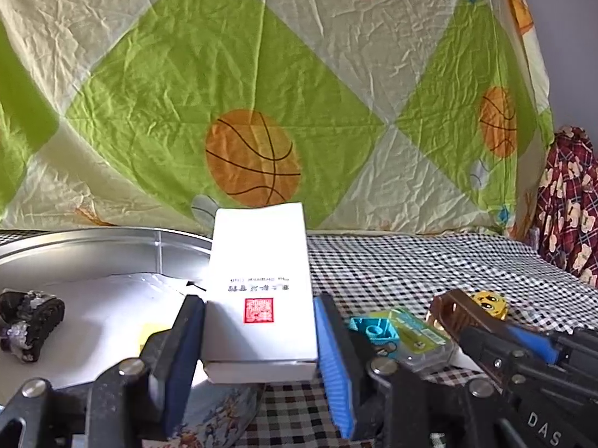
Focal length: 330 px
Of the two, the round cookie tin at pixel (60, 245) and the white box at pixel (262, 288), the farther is the round cookie tin.
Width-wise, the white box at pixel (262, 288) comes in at 4.0 cm.
